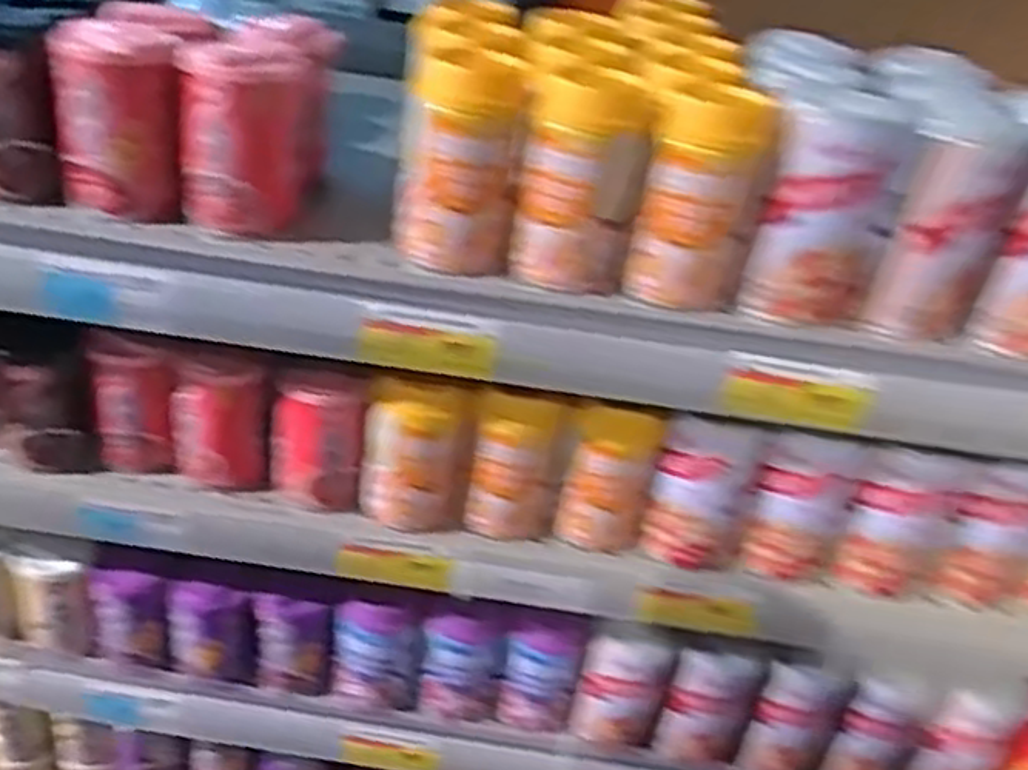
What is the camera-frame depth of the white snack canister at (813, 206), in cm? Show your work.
Edge pixels: (856, 89), (795, 325)
Real size parallel to the image plane ~ 13.7 cm
Size in the image = sqrt((856 - 795)**2 + (325 - 89)**2) = 244 px
Focal length ~ 1000 px
Distance = focal length * real size / size in the image = 1000 * 13.7 / 244 = 56.1 cm
